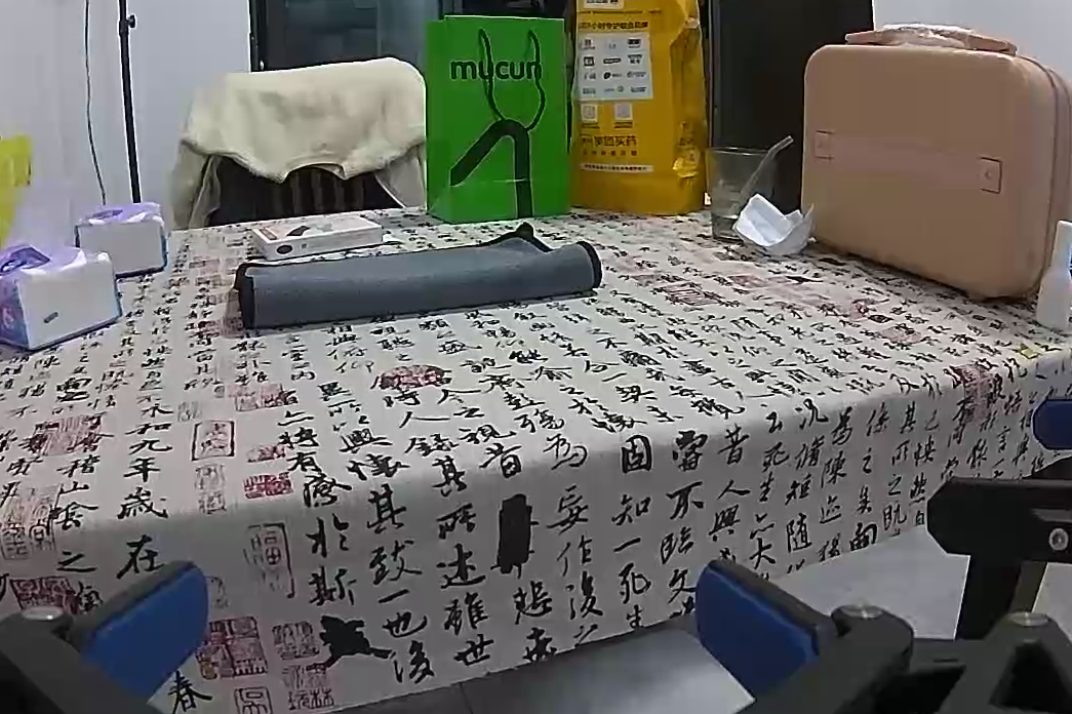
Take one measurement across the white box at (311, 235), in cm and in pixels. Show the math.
Physical size ≈ 14.8 cm
Edge pixels: (251, 243), (383, 227)
Size in the image = √((383 − 251)² + (243 − 227)²) = 133 px
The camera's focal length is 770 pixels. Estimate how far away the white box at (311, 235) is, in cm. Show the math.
Distance = focal length × physical size / size in the image = 770 × 14.8 / 133 = 85.7 cm
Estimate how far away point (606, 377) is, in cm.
46.3
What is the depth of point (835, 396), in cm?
42.4
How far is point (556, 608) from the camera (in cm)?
39.4
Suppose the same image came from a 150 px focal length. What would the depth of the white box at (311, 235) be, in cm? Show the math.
Distance = focal length × physical size / size in the image = 150 × 14.8 / 133 = 16.7 cm
